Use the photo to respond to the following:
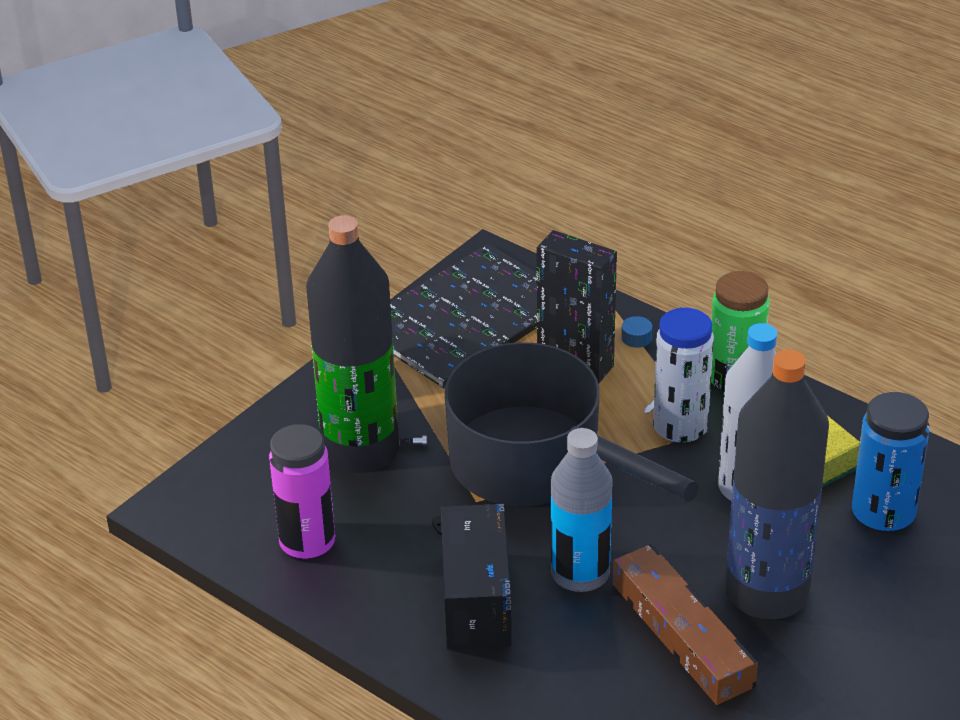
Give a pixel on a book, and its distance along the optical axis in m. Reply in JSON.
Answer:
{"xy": [464, 312], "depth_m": 2.514}

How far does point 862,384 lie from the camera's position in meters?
3.832

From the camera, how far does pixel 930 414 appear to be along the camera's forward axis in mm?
3764

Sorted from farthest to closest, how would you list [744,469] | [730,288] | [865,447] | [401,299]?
[401,299]
[730,288]
[865,447]
[744,469]

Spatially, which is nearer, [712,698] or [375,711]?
[712,698]

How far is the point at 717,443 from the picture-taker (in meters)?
2.341

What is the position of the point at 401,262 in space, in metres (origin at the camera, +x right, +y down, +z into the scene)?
(-0.157, -0.195, 4.148)

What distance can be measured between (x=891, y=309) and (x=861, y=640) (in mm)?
1972

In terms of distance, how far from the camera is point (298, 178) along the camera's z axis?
172.50 inches

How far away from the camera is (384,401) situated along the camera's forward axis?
226.8 centimetres

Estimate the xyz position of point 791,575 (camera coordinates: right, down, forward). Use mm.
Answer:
(315, 218, 2096)

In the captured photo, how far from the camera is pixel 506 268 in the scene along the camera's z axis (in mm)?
2579

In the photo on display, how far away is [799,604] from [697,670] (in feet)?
0.484

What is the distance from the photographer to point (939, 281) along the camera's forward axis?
13.334 feet

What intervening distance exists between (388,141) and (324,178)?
0.188 metres

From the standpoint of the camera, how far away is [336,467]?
2.321m

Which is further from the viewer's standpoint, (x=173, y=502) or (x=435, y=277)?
(x=435, y=277)

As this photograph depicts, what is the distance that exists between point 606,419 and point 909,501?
1.200 feet
